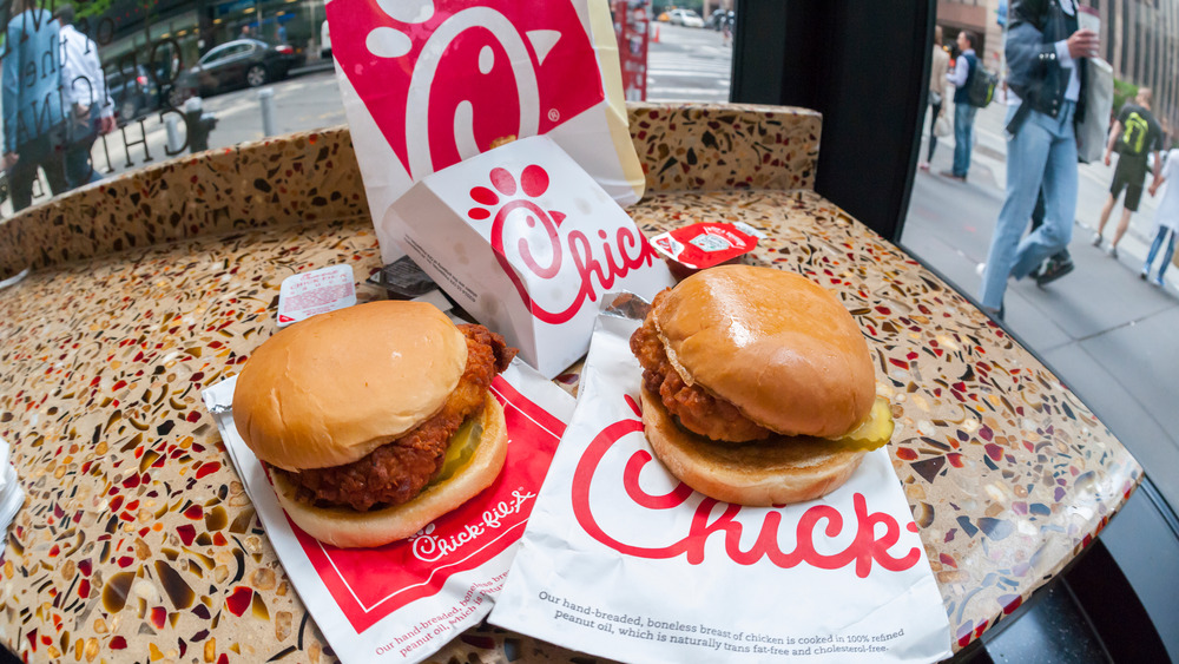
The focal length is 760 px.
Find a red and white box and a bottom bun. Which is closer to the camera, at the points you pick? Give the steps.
Red and white box: at (526, 247), depth ≈ 37.3 cm
Bottom bun: at (412, 511), depth ≈ 29.7 cm
Depths: 29.7 < 37.3
Answer: bottom bun
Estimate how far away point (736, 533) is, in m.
0.299
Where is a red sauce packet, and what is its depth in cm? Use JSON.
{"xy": [706, 244], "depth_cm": 45.4}
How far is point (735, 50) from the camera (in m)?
0.654
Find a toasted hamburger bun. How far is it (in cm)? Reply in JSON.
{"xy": [361, 409], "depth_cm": 28.9}
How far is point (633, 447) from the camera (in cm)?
32.9
